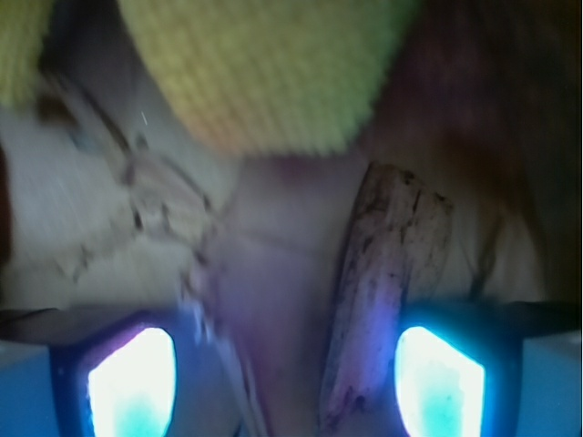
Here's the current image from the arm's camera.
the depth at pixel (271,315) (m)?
It's about 0.069 m away.
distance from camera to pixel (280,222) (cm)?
Close to 7.0 cm.
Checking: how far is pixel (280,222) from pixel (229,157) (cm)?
It comes to 1.9 cm.
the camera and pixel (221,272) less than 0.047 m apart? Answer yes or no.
no
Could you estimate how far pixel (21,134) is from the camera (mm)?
Pixel (21,134) sits about 63 mm away.
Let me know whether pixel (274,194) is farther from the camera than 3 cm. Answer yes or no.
yes
